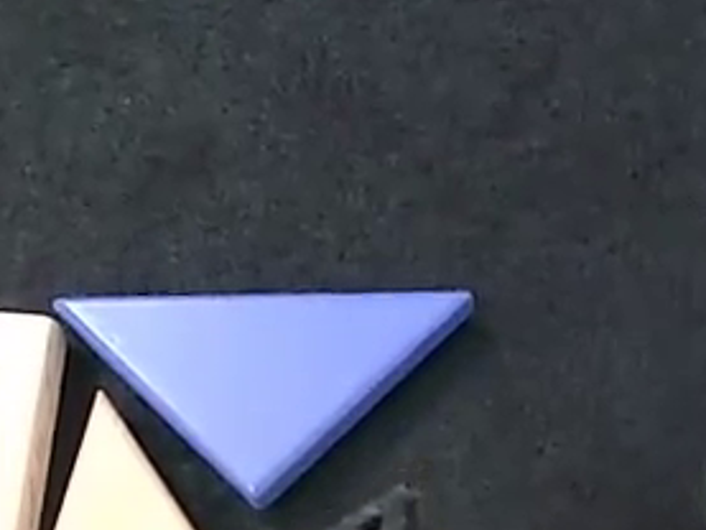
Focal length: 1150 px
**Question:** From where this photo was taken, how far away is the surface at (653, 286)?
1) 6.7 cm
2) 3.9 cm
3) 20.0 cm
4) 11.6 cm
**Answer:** 3) 20.0 cm

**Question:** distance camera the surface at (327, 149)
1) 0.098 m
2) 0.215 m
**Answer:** 2) 0.215 m

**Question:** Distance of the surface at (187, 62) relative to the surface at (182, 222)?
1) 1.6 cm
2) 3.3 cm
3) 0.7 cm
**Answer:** 2) 3.3 cm

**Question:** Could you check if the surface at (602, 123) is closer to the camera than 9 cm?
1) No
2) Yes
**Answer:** 1) No

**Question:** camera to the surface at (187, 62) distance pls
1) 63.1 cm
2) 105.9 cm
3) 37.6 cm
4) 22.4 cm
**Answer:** 4) 22.4 cm

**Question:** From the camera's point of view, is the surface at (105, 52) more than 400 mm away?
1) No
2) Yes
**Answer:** 1) No

